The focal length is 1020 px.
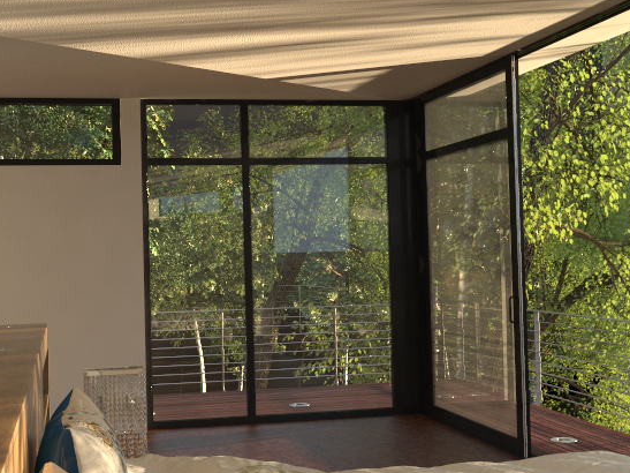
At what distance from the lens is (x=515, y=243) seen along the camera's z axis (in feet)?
20.7

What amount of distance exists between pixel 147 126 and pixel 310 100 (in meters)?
1.28

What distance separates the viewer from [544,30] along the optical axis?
5558 millimetres

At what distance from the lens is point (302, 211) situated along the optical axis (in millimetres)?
7927

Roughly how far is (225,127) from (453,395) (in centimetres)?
263

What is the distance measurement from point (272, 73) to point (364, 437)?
295cm

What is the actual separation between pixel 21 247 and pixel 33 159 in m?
0.66

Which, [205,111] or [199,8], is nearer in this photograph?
[199,8]

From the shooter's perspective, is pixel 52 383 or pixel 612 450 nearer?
pixel 612 450

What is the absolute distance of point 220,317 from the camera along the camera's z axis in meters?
7.76

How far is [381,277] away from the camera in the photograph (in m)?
8.07

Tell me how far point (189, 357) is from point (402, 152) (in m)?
2.32

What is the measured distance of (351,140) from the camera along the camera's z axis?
26.4 ft

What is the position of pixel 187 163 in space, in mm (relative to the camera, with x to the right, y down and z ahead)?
(-973, -557, 7712)

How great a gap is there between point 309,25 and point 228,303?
3.95 meters

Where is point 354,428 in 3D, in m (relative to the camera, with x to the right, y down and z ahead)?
(0.28, 1.40, 7.49)

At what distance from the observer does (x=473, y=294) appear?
700cm

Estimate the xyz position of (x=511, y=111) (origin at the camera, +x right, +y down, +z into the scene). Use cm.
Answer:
(122, -77, 632)

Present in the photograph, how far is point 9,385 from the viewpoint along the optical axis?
2.61 meters

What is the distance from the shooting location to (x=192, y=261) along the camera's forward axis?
7.71 meters

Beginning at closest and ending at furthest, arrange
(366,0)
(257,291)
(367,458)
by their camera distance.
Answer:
1. (366,0)
2. (367,458)
3. (257,291)

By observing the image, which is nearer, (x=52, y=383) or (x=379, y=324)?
(x=52, y=383)

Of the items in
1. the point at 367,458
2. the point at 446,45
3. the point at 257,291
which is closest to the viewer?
the point at 446,45
